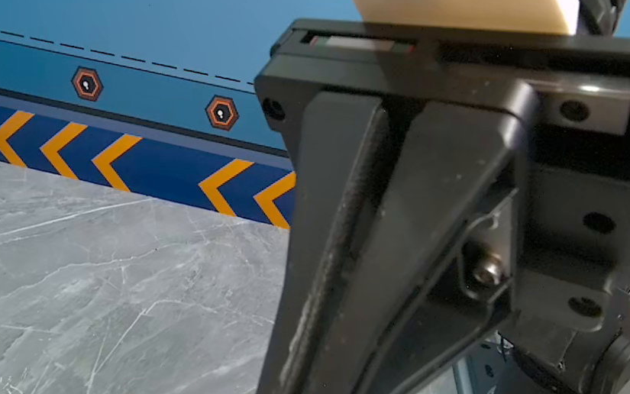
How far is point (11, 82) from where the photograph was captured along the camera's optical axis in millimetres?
719

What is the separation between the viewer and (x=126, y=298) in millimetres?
482

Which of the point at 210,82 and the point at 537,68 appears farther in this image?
the point at 210,82

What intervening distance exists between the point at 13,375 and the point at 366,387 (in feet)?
1.227

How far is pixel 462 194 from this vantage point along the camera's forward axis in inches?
4.09

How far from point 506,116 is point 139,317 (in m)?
0.428

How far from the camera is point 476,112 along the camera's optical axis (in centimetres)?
10.9

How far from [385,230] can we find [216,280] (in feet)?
1.489

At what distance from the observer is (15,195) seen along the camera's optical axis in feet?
2.007

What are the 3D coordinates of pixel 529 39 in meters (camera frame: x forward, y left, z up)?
(0.118, -0.048, 0.033)

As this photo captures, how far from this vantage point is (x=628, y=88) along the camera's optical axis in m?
0.108

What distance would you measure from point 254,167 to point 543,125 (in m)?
0.616

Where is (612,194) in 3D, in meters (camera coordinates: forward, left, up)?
(0.117, -0.065, 0.000)

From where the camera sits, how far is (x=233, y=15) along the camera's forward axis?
65.4cm

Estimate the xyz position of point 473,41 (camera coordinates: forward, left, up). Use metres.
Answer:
(0.122, -0.036, 0.034)

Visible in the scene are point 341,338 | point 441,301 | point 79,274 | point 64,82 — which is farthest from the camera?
point 64,82

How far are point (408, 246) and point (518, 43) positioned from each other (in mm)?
51

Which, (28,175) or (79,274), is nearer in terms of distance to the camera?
(79,274)

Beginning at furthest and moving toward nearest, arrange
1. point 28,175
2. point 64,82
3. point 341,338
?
point 64,82
point 28,175
point 341,338

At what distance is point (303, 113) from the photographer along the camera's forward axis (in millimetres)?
140

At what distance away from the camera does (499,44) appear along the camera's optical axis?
11.9 cm

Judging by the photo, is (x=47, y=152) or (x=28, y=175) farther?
(x=47, y=152)

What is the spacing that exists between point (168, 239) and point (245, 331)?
0.171 m
